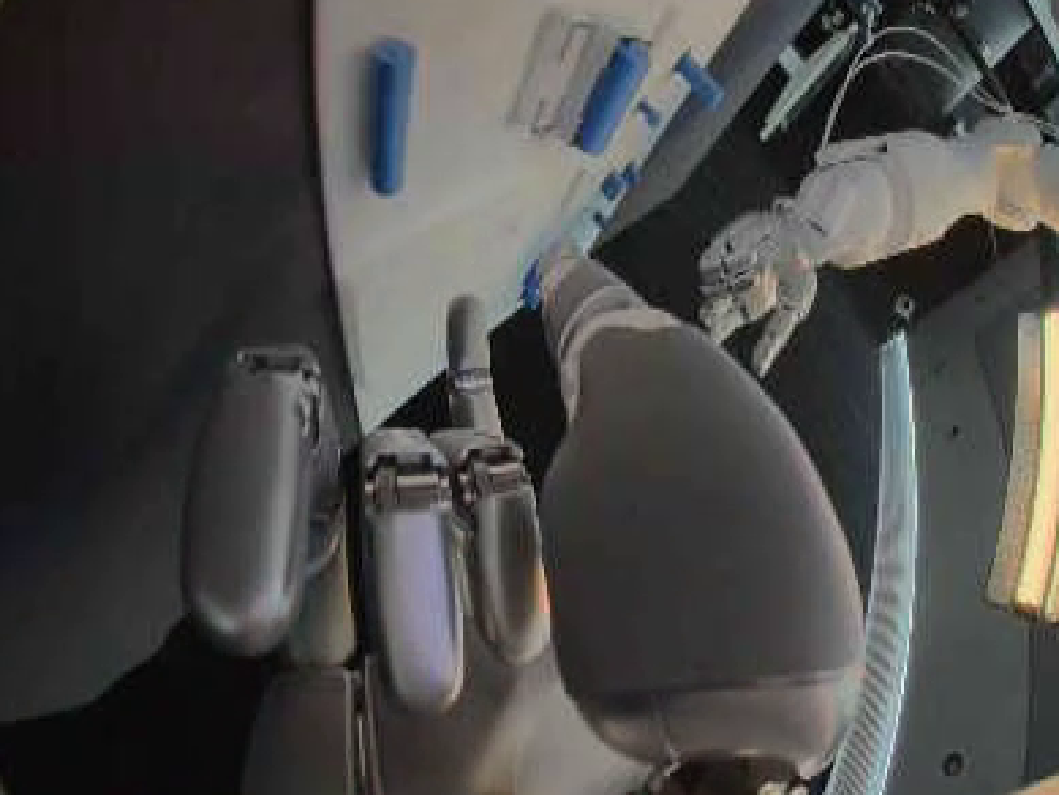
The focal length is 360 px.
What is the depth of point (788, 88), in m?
1.118
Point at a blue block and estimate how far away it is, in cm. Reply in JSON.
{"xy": [390, 61], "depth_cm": 8.8}
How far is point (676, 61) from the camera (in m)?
0.244
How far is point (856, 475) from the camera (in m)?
1.547
